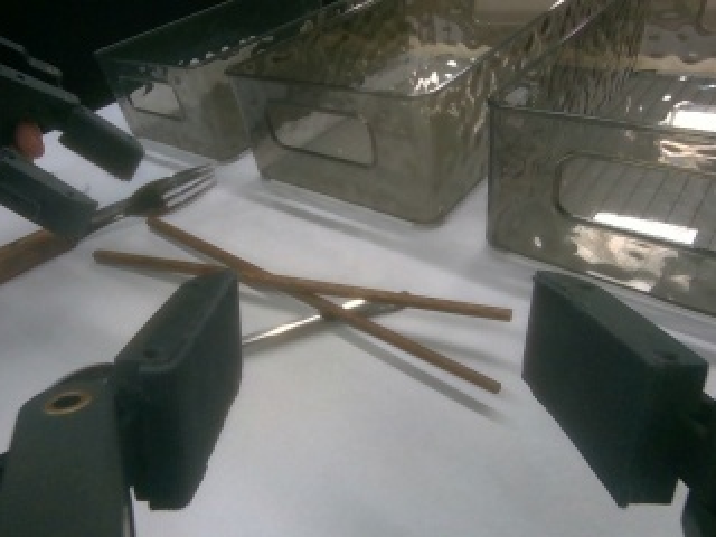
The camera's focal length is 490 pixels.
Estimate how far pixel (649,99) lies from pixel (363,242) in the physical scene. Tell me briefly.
Just about 9.9 inches.

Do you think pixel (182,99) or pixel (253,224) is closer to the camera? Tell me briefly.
Closer: pixel (253,224)

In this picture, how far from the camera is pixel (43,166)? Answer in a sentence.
The camera is 16.9 inches from pixel (43,166).

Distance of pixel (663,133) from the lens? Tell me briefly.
Approximately 6.7 inches.

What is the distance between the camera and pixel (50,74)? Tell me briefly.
Somewhere near 9.8 inches.

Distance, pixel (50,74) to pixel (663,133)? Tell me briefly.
approx 11.2 inches

